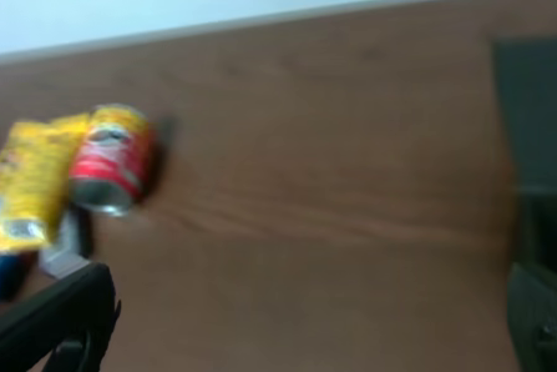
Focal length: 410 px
Scanning the image like a line of Arabic text, which would you come to first, the yellow packet at (13, 226) or the can at (112, 157)?
the can
When passing the yellow packet at (13, 226) over to the can at (112, 157), does the object travel rightward in the photo?
yes
